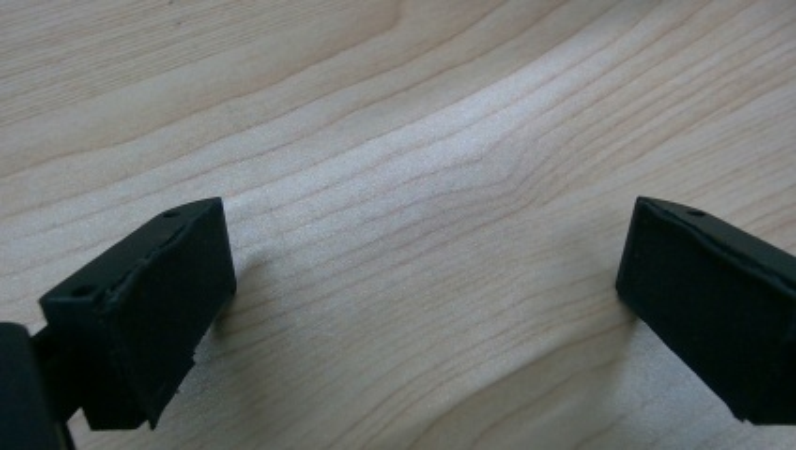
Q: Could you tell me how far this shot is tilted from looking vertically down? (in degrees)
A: 22
